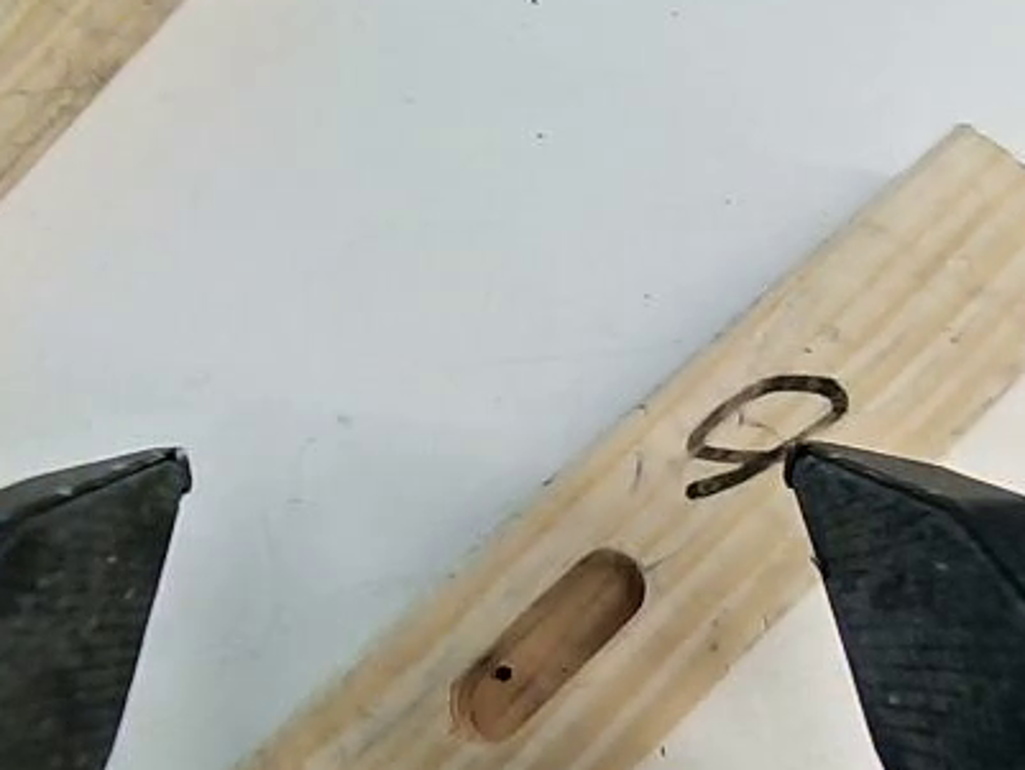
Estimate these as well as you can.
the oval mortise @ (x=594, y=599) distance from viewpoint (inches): 4.4
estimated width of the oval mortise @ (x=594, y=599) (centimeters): 1.1
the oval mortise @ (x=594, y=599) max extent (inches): 1.3
